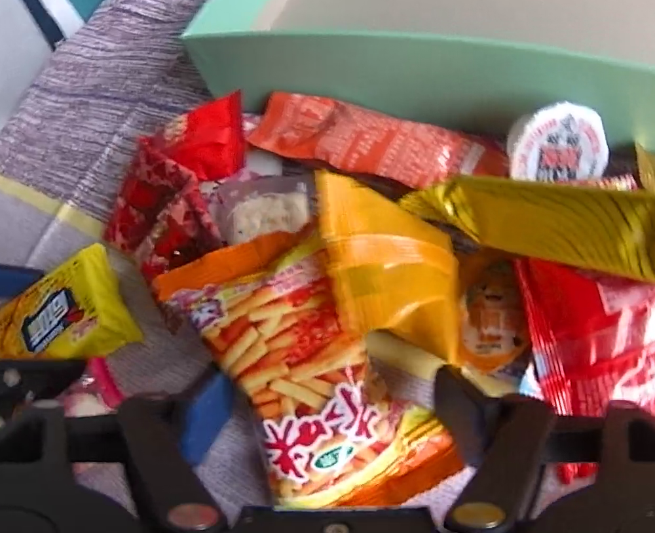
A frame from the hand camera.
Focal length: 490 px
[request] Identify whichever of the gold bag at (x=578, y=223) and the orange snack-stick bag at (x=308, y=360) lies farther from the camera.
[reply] The orange snack-stick bag.
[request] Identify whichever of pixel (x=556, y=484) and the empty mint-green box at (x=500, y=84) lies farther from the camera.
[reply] The empty mint-green box at (x=500, y=84).
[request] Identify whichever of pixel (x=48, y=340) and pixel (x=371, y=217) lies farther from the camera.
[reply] Pixel (x=48, y=340).
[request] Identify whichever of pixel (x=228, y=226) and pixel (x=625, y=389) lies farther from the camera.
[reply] Pixel (x=228, y=226).
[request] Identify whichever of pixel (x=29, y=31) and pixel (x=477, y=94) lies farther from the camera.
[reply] Pixel (x=29, y=31).
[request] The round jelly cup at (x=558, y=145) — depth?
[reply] Roughly 0.178 m.
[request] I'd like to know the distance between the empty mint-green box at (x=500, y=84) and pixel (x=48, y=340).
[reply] Roughly 0.232 m.
